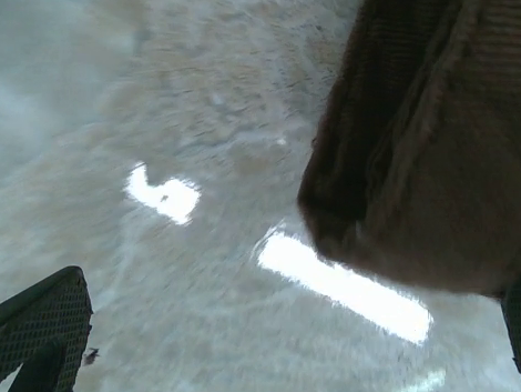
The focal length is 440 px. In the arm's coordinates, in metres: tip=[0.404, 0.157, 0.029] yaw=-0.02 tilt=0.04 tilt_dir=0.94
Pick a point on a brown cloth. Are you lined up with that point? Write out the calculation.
Brown cloth: at (479, 158)
Where the gripper would land: (293, 220)
Error right in the image ~ 0.039 m
Error up in the image ~ 0.027 m
Image right, in the arm's axes = (cos(yaw), sin(yaw)) = (cos(-0.02), sin(-0.02)) = (1.000, -0.020)
Image up, in the arm's axes = (-sin(yaw), cos(yaw)) = (0.020, 1.000)
Move = error right * image right + error up * image up = 0.039 * (1.000, -0.020) + 0.027 * (0.020, 1.000) = (0.040, 0.026) m
New position = tip + move = (0.404, 0.157) + (0.040, 0.026) = (0.444, 0.183) m
Length of the move = sqrt(0.040**2 + 0.026**2) = 0.048 m
Lined up (within 0.02 m)? 0.048 >= 0.02, so no
